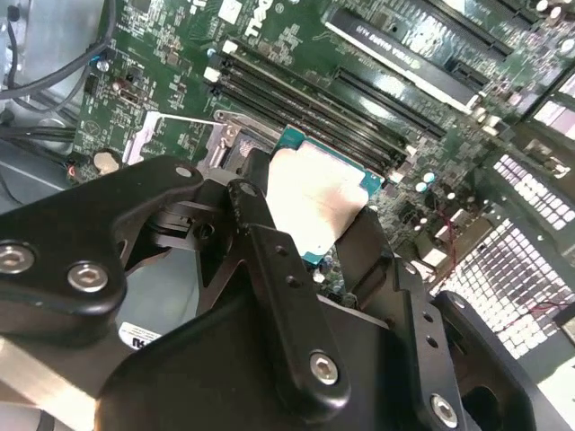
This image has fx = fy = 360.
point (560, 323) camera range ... 6.8 inches
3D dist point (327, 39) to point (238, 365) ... 8.8 inches
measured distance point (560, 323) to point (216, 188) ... 7.0 inches
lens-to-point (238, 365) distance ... 2.5 inches
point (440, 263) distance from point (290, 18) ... 8.5 inches
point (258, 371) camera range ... 2.5 inches
